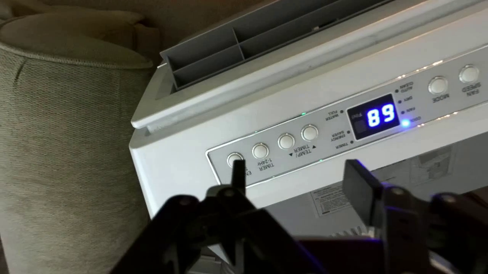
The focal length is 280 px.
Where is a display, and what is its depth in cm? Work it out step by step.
Pixel: (373, 116)
Opposite edges: (351, 125), (395, 109)
Apparent size = sqrt((395 - 351)^2 + (125 - 109)^2) = 47 px
Real size: about 4.0 cm
Depth = focal length * real size / apparent size = 280 * 4.0 / 47 = 23.8 cm
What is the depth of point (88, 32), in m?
0.55
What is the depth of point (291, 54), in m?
0.25
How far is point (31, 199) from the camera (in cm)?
43.3
